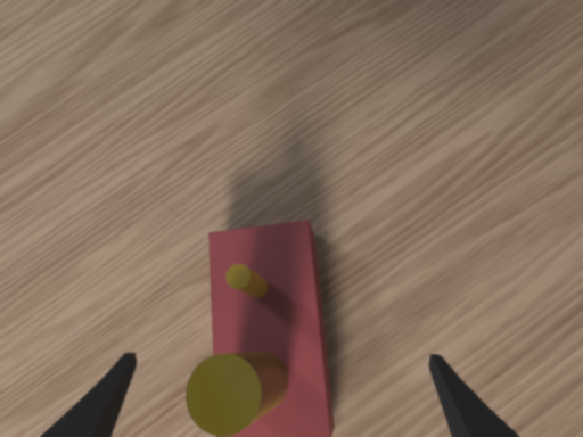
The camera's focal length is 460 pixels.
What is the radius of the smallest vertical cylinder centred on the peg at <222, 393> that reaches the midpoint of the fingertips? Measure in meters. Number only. 0.026
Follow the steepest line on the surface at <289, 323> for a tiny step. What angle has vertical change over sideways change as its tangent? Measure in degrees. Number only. 0
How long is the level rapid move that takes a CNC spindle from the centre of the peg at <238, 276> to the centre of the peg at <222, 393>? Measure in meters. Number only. 0.042
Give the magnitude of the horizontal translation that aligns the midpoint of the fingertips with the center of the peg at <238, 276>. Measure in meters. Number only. 0.040
